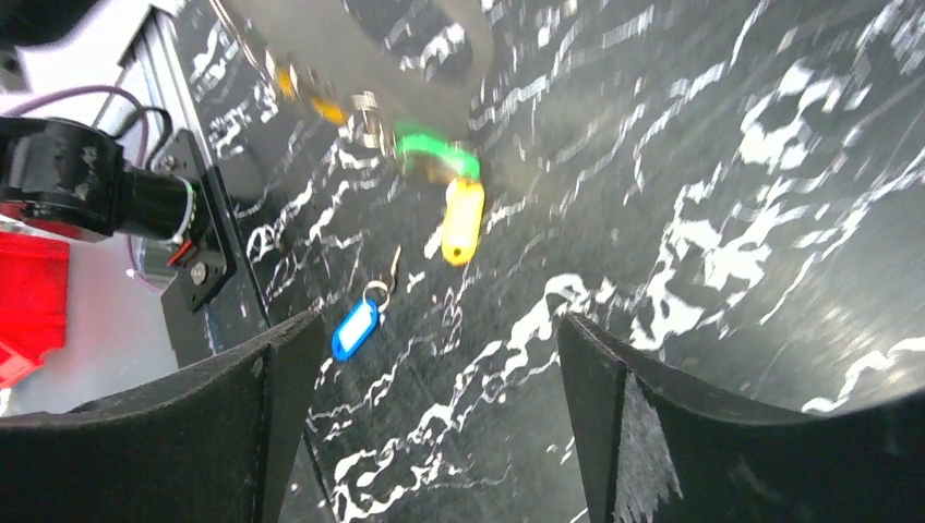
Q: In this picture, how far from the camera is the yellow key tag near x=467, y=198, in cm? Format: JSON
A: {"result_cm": 27.6}
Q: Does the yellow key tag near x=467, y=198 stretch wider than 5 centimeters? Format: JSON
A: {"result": false}
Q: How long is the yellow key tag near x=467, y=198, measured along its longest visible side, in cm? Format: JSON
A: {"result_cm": 5.1}
